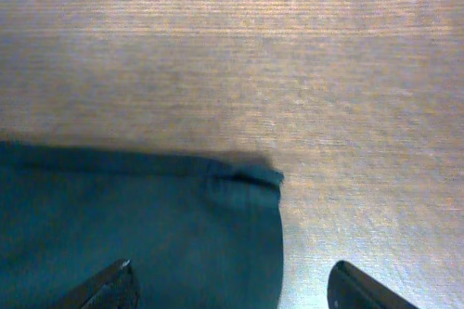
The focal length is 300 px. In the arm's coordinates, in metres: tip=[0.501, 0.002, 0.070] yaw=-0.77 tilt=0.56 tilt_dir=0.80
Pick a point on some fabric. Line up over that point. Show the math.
Fabric: pixel (50, 212)
Going straight down, the gripper lands at: (232, 245)
Error right in the picture ~ -0.107 m
Error up in the picture ~ 0.017 m
Picture right, in the arm's axes = (cos(yaw), sin(yaw)) = (cos(-0.77), sin(-0.77)) = (0.718, -0.696)
Picture up, in the arm's axes = (-sin(yaw), cos(yaw)) = (0.696, 0.718)
Move = error right * picture right + error up * picture up = -0.107 * (0.718, -0.696) + 0.017 * (0.696, 0.718) = (-0.065, 0.087) m
Goal = tip + move = (0.501, 0.002) + (-0.065, 0.087) = (0.436, 0.089) m
Distance to move = sqrt((-0.065)**2 + 0.087**2) = 0.109 m
Already lined up (within 0.02 m)? 0.109 >= 0.02, so no
